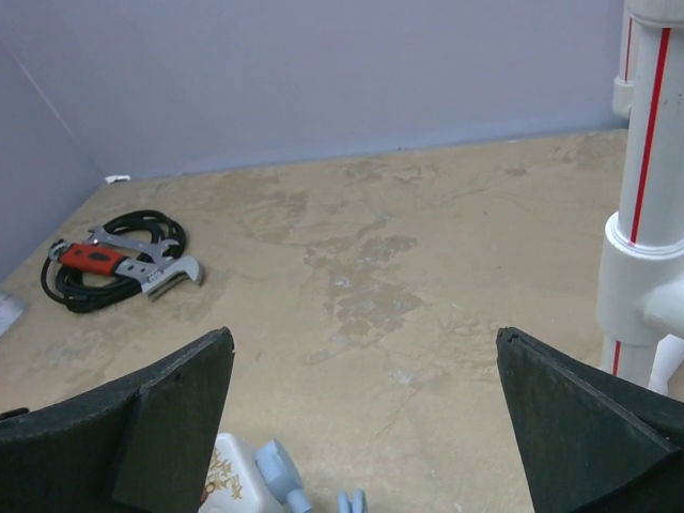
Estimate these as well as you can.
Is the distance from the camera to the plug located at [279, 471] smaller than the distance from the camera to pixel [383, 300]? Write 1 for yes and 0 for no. 1
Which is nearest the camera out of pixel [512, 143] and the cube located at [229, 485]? The cube located at [229, 485].
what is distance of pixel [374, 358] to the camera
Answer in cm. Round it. Approximately 39 cm.
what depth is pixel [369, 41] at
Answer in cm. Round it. Approximately 58 cm.
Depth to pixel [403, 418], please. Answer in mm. Approximately 344 mm.
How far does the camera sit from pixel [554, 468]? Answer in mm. Approximately 101 mm.
